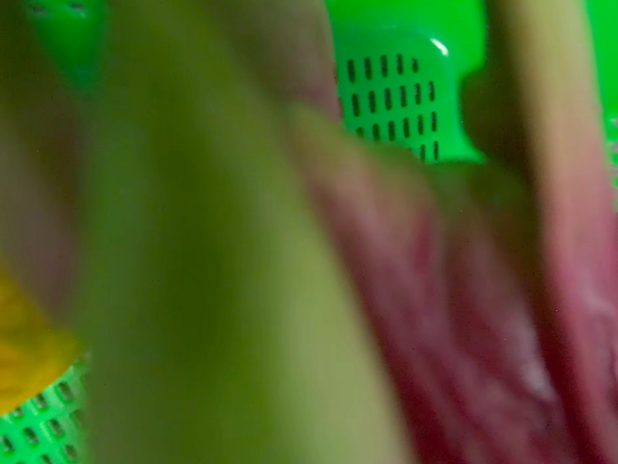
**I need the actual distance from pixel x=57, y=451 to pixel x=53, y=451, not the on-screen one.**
About 0.1 cm, straight-line.

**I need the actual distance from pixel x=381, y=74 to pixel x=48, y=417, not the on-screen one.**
About 15.7 cm, straight-line.

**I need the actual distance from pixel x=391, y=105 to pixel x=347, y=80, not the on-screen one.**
About 2.0 cm, straight-line.

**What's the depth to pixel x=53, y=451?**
The camera is 16.7 cm from pixel x=53, y=451.

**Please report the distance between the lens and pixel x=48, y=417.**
That's 16.1 cm.

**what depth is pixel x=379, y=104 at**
Around 14.4 cm.

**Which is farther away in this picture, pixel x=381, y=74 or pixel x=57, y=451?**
It's pixel x=57, y=451.

